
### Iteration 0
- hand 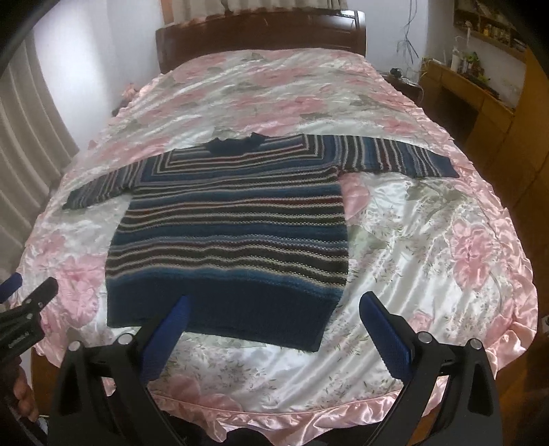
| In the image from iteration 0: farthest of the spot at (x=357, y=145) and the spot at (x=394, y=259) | The spot at (x=357, y=145). |

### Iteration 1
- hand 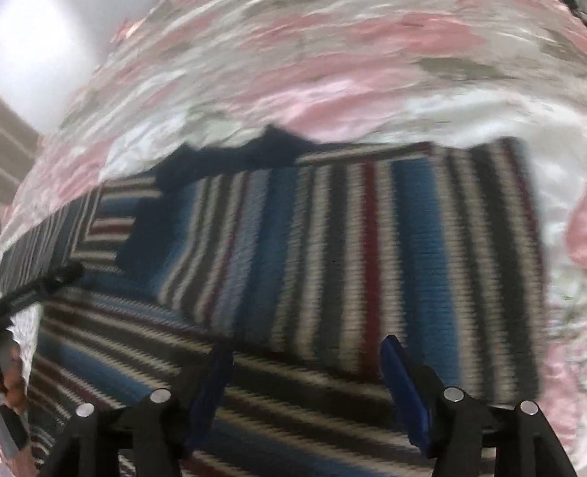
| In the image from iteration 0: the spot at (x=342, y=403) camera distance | 22.0 centimeters. |
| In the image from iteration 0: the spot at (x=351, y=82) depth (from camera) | 84.5 centimeters. |

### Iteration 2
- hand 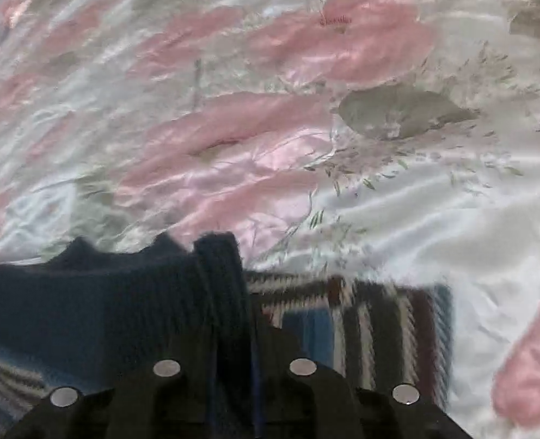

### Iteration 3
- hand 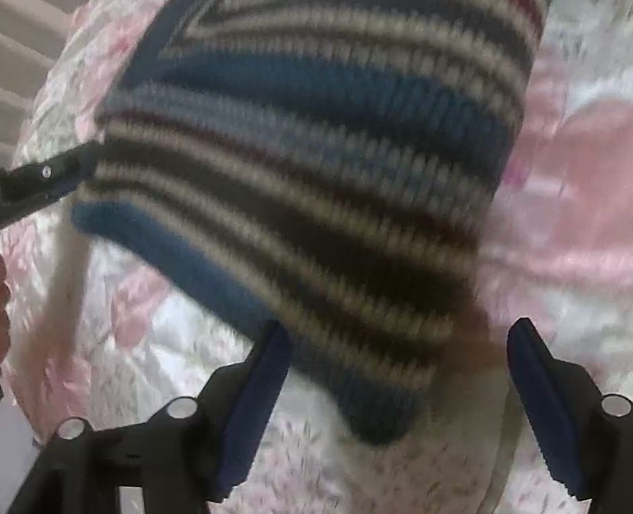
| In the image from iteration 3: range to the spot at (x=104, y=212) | 23.8 centimeters. |
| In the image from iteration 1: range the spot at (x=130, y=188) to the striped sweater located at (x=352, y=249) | 29.4 centimeters. |
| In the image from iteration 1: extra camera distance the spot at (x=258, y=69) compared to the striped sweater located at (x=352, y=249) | 17.0 centimeters. |
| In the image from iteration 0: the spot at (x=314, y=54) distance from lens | 106.1 centimeters. |
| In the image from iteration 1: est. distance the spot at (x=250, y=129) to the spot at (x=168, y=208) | 12.3 centimeters. |
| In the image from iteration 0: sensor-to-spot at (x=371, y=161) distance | 46.5 centimeters. |
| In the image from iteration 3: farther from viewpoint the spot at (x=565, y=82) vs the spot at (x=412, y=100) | The spot at (x=565, y=82). |
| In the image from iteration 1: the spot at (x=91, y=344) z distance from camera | 22.1 centimeters. |
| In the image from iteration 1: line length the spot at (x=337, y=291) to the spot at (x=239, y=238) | 9.3 centimeters. |
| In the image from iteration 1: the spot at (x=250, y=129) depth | 29.2 centimeters. |
